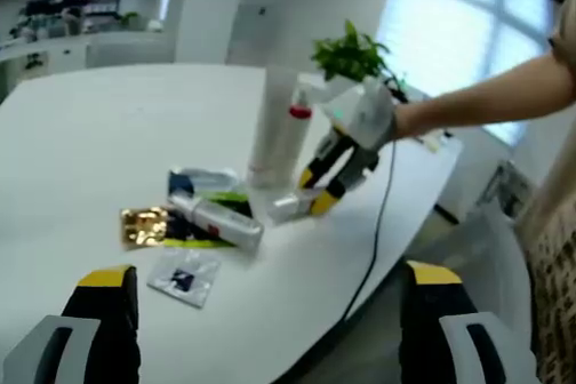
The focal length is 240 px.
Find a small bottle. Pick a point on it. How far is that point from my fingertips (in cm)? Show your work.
Where the fingertips would meet: pixel (256, 258), depth ≈ 12.4 cm
Small bottle: pixel (213, 217), depth ≈ 26.9 cm
Ahead = object depth − fingertip depth = 26.9 − 12.4 = 14.5 cm
Right of the fingertips ≈ -5.2 cm
Down from the fingertips ≈ 1.0 cm
Distance = √(ahead² + right² + down²) = √(14.5² + (-5.2)² + 1.0²) = 15.4 cm
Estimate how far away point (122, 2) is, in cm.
359.4
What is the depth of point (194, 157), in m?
0.427
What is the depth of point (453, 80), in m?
1.548
